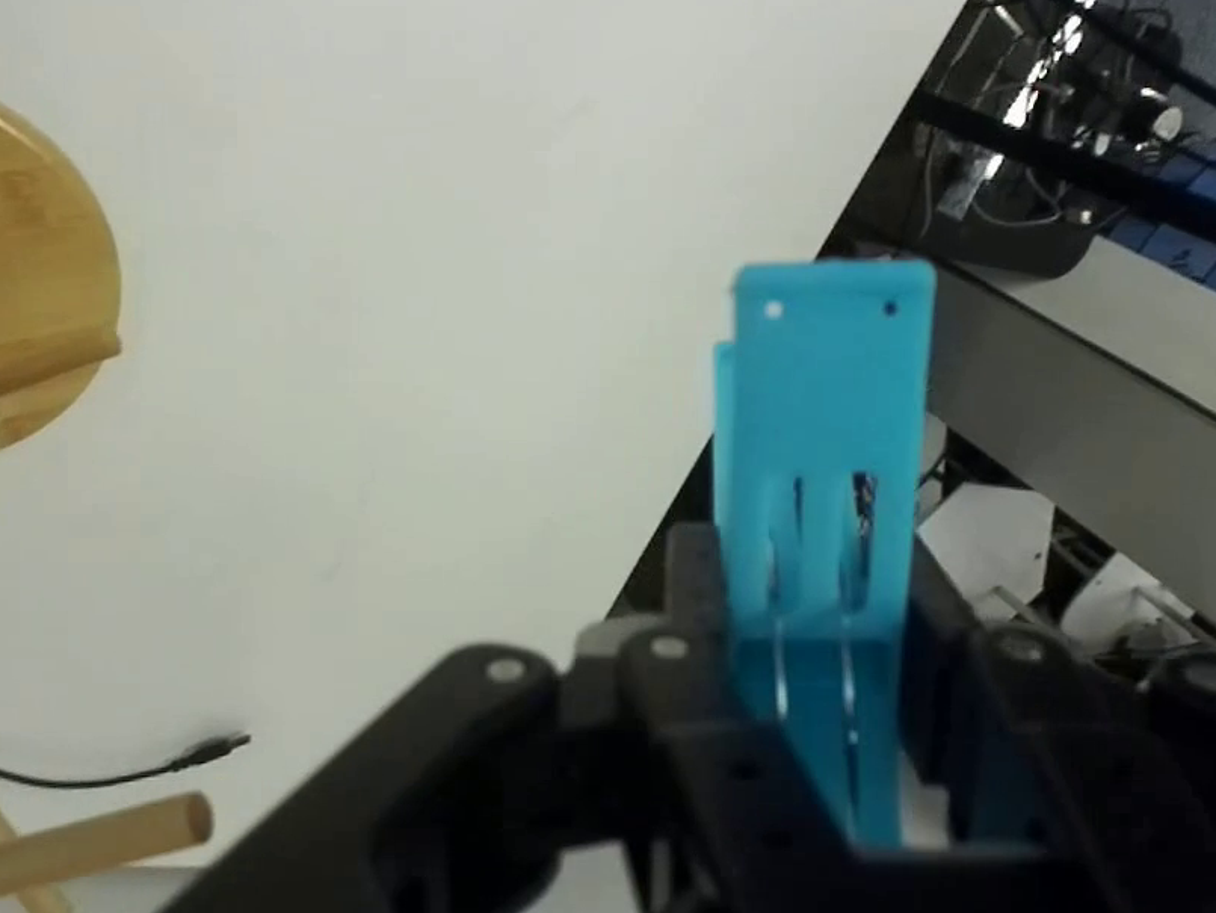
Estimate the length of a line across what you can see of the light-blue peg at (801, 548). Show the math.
Actual span ≈ 2.4 cm
Opposite edges: (720, 544), (910, 555)
Span in the image = √((910 - 720)² + (555 - 544)²) = 190 px
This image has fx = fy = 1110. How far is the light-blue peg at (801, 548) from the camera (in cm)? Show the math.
Distance = focal length × actual span / span in the image = 1110 × 2.4 / 190 = 14.0 cm
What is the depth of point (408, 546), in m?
0.59
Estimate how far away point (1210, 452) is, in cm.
96.7
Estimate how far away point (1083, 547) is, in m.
1.44
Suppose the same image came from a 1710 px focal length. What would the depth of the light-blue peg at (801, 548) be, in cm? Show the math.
Distance = focal length × actual span / span in the image = 1710 × 2.4 / 190 = 21.6 cm
